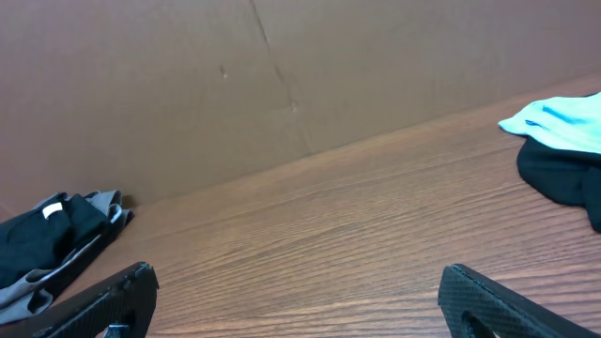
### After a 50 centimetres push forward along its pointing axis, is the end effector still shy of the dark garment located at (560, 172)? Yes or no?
no

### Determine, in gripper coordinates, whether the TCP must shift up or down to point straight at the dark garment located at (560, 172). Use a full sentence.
To aim directly at the dark garment located at (560, 172), the end effector must shift, in its own frame, down.

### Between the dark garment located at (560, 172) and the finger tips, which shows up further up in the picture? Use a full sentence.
In the picture, the dark garment located at (560, 172) appears further up.

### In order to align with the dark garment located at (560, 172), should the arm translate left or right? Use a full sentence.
To grasp the dark garment located at (560, 172), the jaws have to slide right.

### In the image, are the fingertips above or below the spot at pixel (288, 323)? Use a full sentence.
In the image, the fingertips are above the spot at pixel (288, 323).

